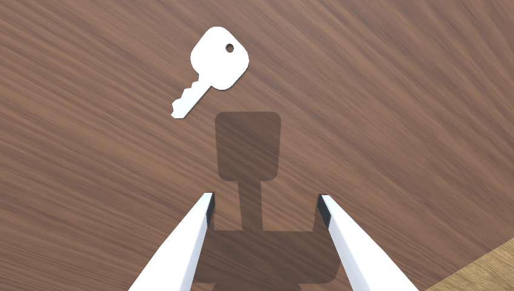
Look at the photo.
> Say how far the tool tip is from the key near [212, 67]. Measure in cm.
8.7 centimeters.
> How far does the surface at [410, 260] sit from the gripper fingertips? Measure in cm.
13.9 centimeters.
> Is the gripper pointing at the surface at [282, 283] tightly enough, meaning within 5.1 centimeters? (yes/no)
No.
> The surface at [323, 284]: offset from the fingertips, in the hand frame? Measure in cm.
5.3 centimeters right, 9.8 centimeters down and 0.6 centimeters forward.
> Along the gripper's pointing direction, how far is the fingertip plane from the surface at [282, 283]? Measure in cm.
0.5 centimeters.
